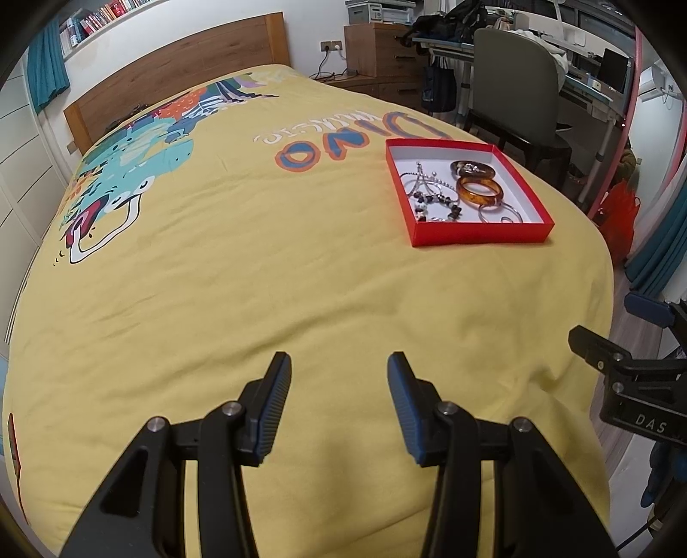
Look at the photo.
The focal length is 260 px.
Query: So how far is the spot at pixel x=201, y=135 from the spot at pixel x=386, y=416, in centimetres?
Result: Around 82.7 cm, point to point.
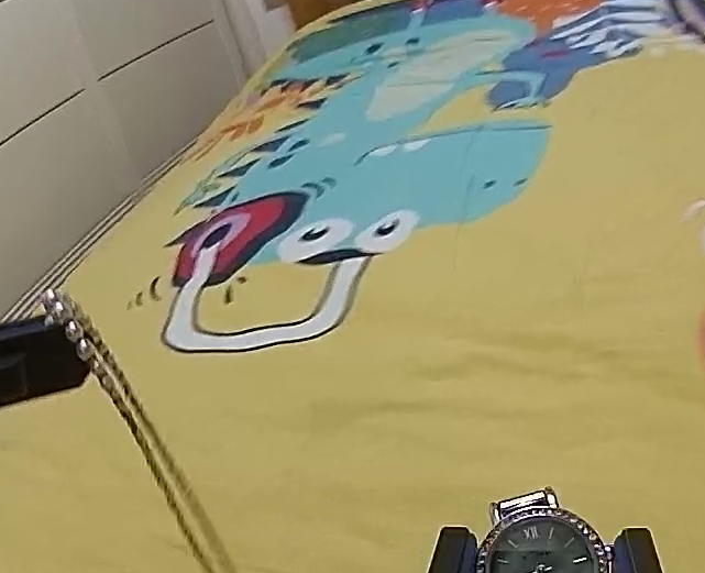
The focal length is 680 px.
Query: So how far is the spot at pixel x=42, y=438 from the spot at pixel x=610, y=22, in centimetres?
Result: Around 112.1 cm, point to point.
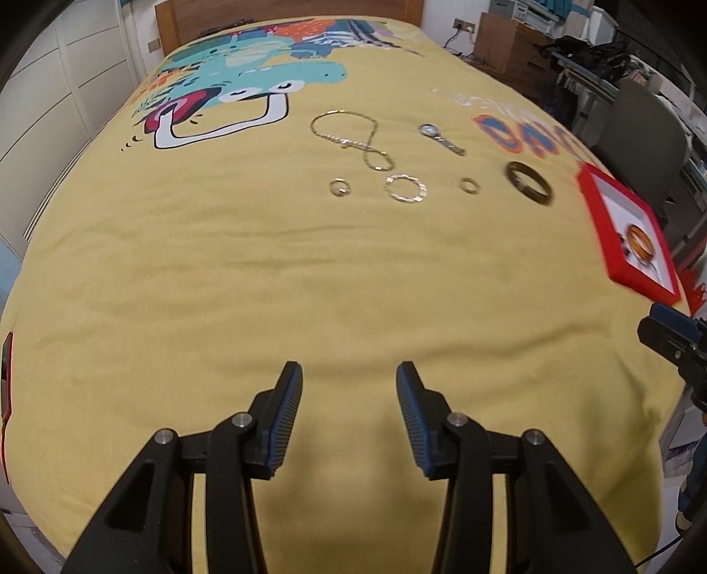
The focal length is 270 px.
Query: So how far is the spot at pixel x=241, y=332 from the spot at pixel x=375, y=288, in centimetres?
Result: Around 10.4 cm, point to point.
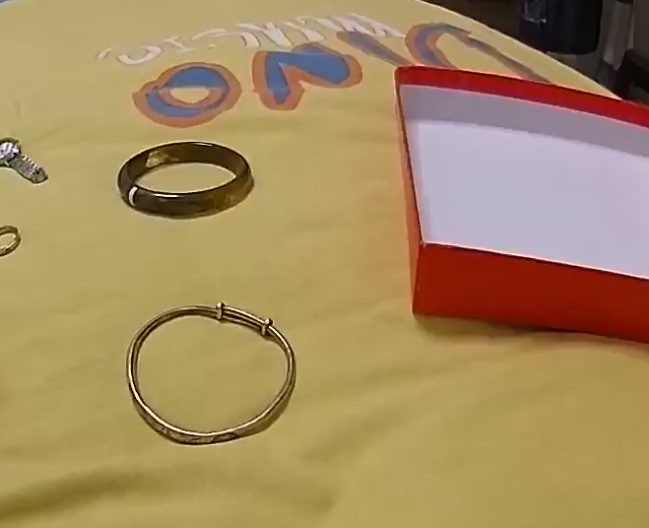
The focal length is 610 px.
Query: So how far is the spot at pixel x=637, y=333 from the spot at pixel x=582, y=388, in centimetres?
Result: Around 4.6 cm, point to point.
